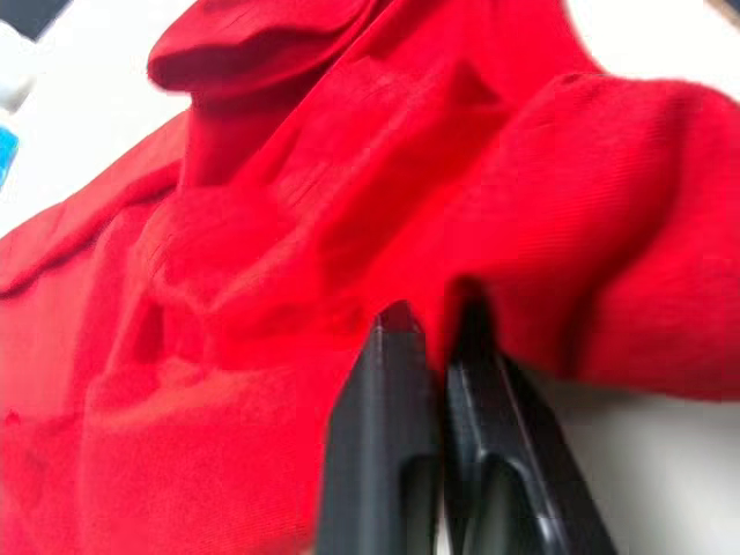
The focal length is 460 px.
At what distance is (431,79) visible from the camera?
0.112 meters

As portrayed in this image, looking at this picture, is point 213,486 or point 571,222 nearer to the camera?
point 571,222

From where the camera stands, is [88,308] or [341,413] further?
[88,308]

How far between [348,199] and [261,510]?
0.226 ft

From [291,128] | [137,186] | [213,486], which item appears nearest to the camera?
[213,486]

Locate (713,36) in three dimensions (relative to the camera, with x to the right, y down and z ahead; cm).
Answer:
(7.9, -5.5, 10.3)

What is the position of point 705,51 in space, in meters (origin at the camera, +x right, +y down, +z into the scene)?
(0.076, -0.051, 0.102)

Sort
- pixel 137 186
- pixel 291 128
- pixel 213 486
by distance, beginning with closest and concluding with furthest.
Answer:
pixel 213 486
pixel 291 128
pixel 137 186

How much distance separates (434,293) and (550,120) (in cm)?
3.3

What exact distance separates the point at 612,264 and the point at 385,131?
0.064 metres

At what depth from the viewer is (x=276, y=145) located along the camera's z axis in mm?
152

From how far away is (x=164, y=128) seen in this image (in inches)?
8.91

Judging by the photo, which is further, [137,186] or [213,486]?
[137,186]

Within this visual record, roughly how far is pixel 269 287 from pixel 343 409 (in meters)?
0.050

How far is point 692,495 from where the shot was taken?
7.2 cm

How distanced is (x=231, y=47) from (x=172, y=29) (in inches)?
0.99

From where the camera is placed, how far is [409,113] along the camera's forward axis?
10.6 centimetres

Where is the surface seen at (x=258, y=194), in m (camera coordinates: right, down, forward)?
(-0.036, -0.027, 0.148)

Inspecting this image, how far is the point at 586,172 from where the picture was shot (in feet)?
0.210

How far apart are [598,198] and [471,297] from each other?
22mm

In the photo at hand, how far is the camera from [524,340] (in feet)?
0.235

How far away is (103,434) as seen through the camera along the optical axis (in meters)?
0.121

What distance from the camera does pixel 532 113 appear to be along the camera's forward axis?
0.249ft
